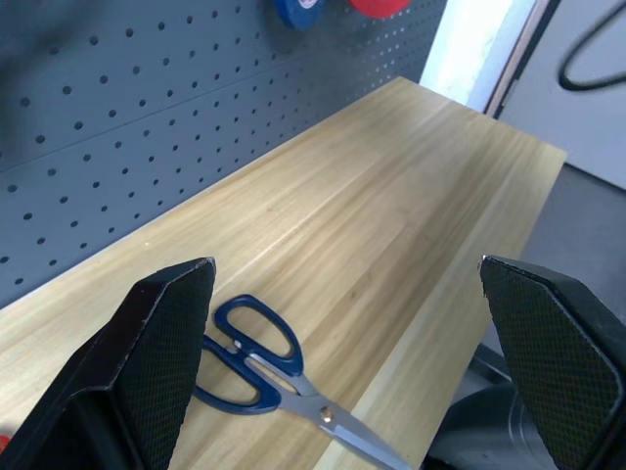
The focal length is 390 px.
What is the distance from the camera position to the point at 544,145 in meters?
0.57

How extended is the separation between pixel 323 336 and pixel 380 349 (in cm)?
4.7

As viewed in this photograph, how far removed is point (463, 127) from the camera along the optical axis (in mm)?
565

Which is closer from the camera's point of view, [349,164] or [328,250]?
[328,250]

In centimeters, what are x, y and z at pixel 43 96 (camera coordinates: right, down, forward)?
(-15.4, -8.1, 22.0)

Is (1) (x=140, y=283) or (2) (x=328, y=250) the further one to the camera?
(2) (x=328, y=250)

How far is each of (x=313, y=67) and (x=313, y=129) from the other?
3.52 inches

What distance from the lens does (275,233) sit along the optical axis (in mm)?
369

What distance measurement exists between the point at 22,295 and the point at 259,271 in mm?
178

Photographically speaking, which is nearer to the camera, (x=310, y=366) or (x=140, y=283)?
(x=140, y=283)

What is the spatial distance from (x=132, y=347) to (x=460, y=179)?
471 millimetres

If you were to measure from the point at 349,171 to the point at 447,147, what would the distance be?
162 millimetres

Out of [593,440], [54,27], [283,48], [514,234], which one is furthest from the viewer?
[514,234]

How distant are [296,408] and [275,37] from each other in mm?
307

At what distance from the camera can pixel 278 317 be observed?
29.7 centimetres

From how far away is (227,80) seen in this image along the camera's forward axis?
327mm

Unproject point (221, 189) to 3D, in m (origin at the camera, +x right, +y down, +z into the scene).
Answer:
(-0.091, -0.048, 0.394)

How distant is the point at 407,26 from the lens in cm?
55.2

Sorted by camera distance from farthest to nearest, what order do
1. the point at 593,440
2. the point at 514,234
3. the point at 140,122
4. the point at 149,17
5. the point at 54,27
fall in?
the point at 514,234, the point at 140,122, the point at 149,17, the point at 54,27, the point at 593,440

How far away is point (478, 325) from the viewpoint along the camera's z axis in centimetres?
32.5

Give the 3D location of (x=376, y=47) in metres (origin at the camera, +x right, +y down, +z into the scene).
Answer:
(0.087, -0.252, 0.510)

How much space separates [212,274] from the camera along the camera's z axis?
4.15 inches

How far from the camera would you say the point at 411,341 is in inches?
12.29
